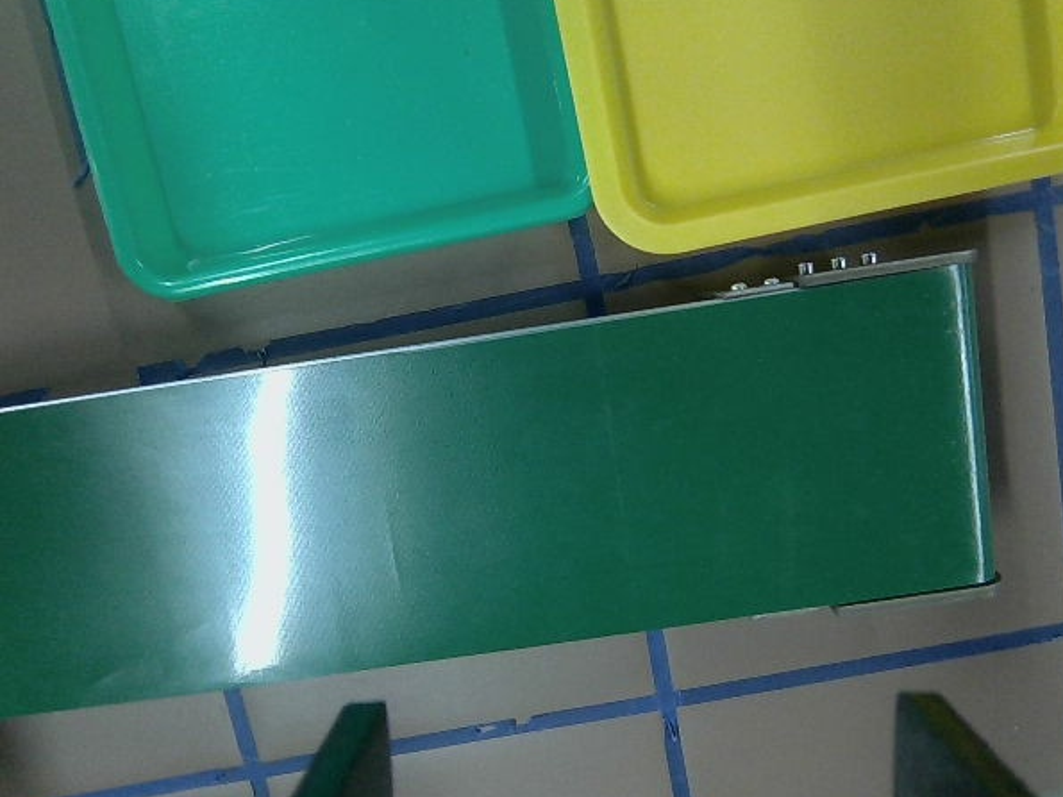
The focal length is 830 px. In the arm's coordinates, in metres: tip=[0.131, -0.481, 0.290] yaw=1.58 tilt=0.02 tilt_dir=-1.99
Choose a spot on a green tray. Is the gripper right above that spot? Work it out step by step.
Green tray: pixel (279, 131)
Where the gripper would land: (611, 490)
Gap right in the picture ≈ -0.165 m
Gap up in the picture ≈ 0.181 m
Picture right, in the arm's axes = (cos(yaw), sin(yaw)) = (cos(1.58), sin(1.58)) = (-0.009, 1.000)
Picture up, in the arm's axes = (-sin(yaw), cos(yaw)) = (-1.000, -0.009)
Move = gap right × picture right + gap up × picture up = -0.165 × (-0.009, 1.000) + 0.181 × (-1.000, -0.009) = (-0.180, -0.167) m
Goal = tip + move = (0.131, -0.481) + (-0.180, -0.167) = (-0.049, -0.648) m
Length of the move = √((-0.180)² + (-0.167)²) = 0.246 m
Lined up (within 0.02 m)? 0.246 ≥ 0.02, so no
